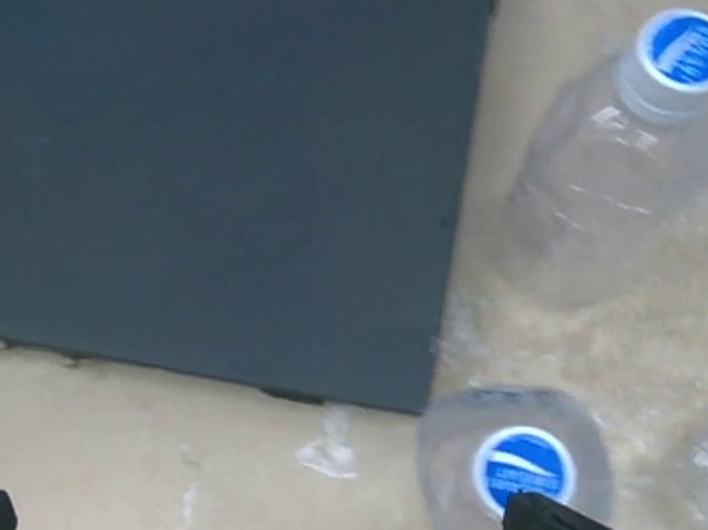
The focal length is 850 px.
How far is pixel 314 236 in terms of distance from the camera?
449 millimetres

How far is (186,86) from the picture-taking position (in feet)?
1.585

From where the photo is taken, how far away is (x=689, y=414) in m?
0.449

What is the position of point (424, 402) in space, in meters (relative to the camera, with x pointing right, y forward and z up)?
(0.033, 0.419, -0.068)

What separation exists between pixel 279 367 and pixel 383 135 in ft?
0.446

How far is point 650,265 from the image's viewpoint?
0.472m

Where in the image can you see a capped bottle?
[451, 488]

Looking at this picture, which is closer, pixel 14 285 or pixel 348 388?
pixel 348 388

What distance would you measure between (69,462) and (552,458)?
31.6 centimetres

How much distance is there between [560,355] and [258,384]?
163 mm

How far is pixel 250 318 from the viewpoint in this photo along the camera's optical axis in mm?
441

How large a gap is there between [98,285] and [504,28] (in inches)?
11.06

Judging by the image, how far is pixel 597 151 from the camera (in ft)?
1.044

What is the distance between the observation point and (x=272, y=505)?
0.456 meters

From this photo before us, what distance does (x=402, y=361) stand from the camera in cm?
42.6

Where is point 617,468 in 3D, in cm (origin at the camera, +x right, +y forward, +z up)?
(13.4, 44.5, -10.5)

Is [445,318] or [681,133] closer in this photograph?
[681,133]

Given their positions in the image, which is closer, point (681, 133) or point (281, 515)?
point (681, 133)
